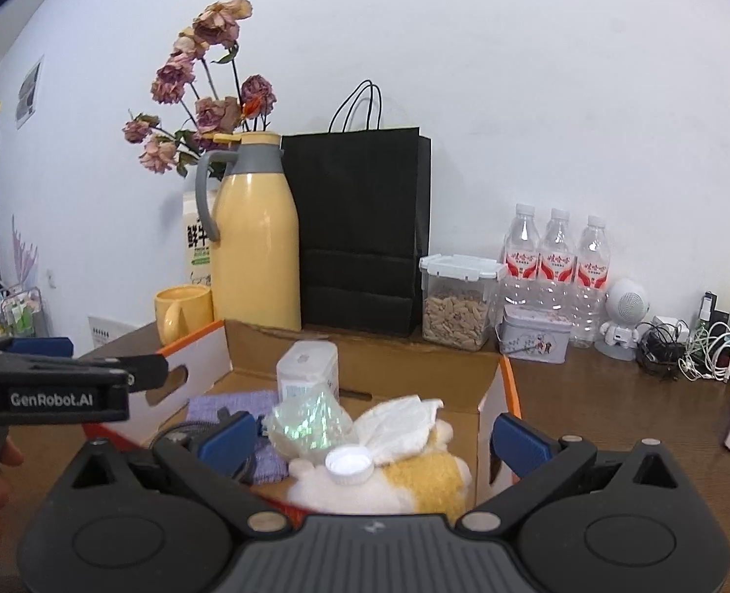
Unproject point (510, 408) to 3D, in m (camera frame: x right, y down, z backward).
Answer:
(0.113, 0.086, -0.258)

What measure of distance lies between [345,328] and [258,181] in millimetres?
281

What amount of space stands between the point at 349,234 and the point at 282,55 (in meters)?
0.461

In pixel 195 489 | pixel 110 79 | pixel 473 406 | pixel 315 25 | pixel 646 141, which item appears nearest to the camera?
pixel 195 489

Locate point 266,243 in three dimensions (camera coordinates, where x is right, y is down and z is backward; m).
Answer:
(-0.139, -0.077, -0.503)

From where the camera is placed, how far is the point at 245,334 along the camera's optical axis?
42.3cm

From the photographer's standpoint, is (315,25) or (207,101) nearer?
(207,101)

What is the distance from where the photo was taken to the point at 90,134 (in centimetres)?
92.4

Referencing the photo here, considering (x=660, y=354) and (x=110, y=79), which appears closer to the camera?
(x=660, y=354)

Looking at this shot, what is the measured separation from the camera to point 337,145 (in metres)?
0.567

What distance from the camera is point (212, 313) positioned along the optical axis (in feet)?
1.794

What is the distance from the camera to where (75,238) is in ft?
3.489

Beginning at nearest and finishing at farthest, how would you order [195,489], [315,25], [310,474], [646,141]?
1. [195,489]
2. [310,474]
3. [646,141]
4. [315,25]

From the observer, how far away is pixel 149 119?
0.601m

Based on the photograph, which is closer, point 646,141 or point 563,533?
point 563,533

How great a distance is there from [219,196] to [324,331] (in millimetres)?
275

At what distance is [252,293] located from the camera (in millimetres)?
511

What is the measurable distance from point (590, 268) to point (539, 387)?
241 millimetres

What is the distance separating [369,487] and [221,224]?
41.2 cm

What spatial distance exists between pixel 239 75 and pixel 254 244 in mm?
503

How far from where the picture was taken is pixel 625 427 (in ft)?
1.062

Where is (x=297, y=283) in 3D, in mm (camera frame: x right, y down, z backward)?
(-104, -21, -561)

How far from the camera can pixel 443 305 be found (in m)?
0.540
